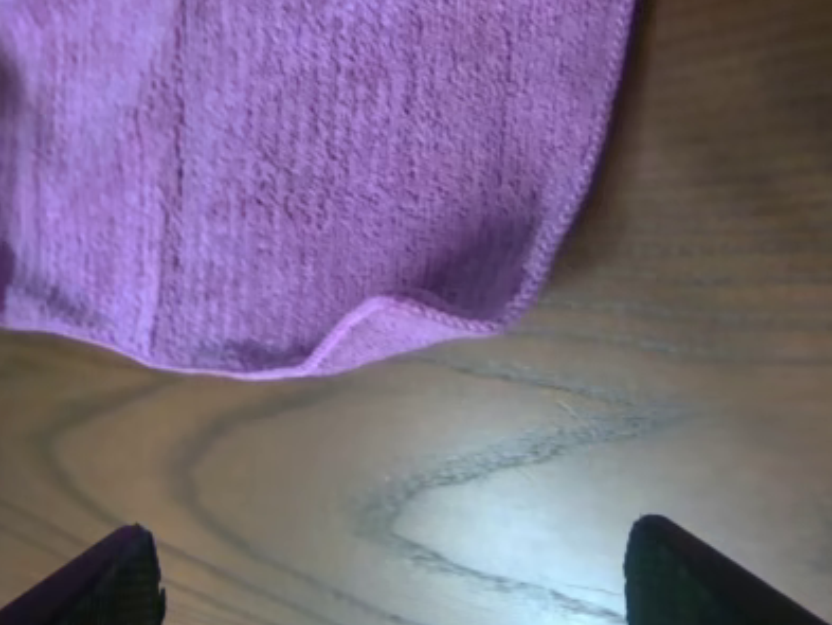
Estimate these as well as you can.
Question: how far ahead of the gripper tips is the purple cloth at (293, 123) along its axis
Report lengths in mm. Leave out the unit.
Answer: 177

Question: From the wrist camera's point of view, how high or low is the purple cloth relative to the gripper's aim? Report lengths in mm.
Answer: up: 35

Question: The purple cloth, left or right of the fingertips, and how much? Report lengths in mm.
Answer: left: 31

